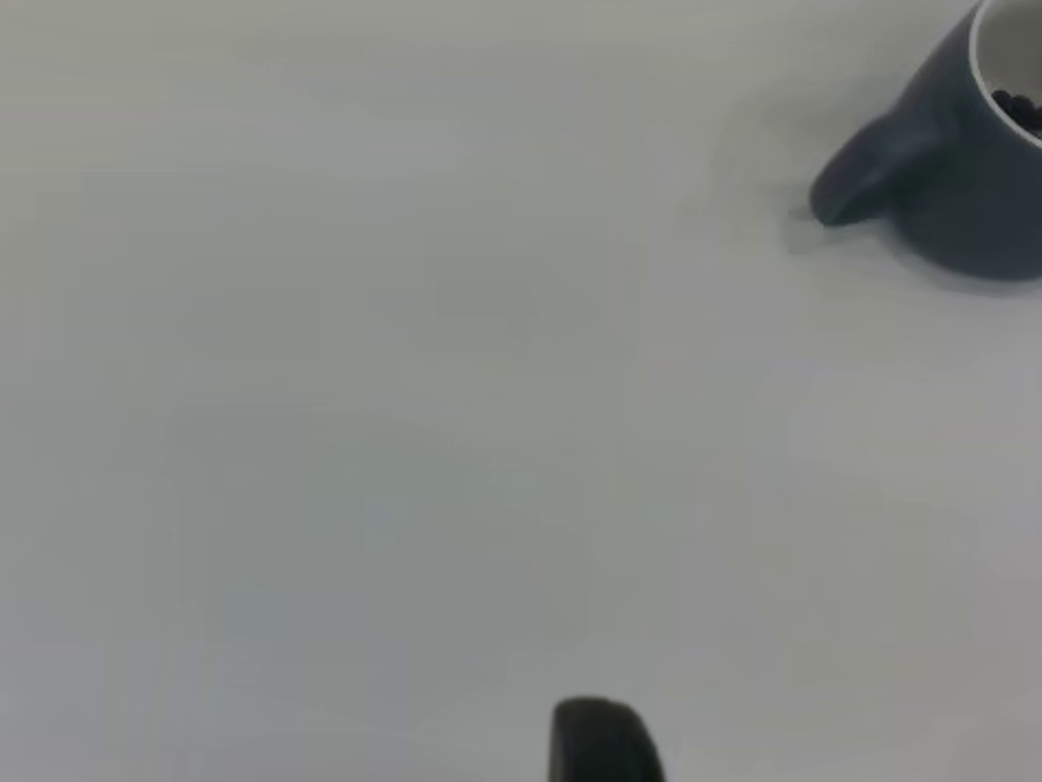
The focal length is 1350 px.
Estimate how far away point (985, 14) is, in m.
0.472
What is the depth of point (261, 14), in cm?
57.4
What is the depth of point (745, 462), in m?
0.508
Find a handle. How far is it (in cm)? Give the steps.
Location: (897, 146)
Edges: (817, 219), (930, 117)
Size in pixels = √((930 − 817)² + (219 − 117)²) = 152 px
Real size ≈ 5.6 cm
Depth = focal length × real size ÷ size in pixels = 1350 × 5.6 ÷ 152 = 49.7 cm
